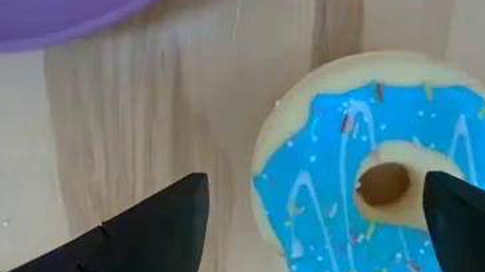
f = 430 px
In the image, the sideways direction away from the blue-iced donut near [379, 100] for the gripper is left.
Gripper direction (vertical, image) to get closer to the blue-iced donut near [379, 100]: up.
